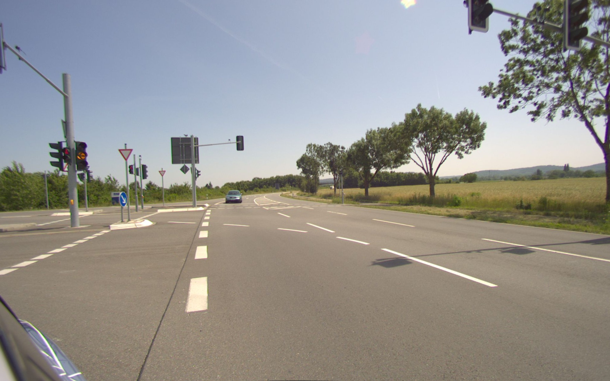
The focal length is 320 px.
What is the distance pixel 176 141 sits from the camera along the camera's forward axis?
2745cm

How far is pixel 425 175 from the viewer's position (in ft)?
101

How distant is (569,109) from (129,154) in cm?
2463

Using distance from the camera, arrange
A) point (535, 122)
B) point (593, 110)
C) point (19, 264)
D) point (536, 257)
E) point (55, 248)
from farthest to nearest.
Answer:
point (535, 122)
point (593, 110)
point (55, 248)
point (19, 264)
point (536, 257)

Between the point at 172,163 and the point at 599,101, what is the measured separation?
30.5 metres

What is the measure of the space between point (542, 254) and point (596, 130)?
50.0 ft

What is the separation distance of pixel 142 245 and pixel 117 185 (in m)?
51.4

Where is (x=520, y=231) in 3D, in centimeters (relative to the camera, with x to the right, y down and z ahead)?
(735, 138, 1058)

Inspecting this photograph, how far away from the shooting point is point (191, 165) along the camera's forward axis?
27.7 m

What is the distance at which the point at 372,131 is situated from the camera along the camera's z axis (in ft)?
136

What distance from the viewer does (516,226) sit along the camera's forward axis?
12201 mm

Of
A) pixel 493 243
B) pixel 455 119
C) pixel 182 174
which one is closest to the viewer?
pixel 493 243

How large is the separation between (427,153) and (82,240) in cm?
2887

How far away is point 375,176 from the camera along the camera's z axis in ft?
147

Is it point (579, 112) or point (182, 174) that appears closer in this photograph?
point (579, 112)

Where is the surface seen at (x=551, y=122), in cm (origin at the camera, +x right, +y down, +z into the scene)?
(1639, -429, 2071)

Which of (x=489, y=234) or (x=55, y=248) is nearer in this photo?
(x=55, y=248)

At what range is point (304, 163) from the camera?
71.2 m

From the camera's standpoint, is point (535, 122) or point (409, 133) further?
point (409, 133)

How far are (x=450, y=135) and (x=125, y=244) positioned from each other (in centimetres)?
2637

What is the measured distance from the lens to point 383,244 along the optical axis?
843 cm

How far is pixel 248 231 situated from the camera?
1151 centimetres

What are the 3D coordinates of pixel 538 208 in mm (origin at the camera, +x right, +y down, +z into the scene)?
(15056, 1141, 20061)
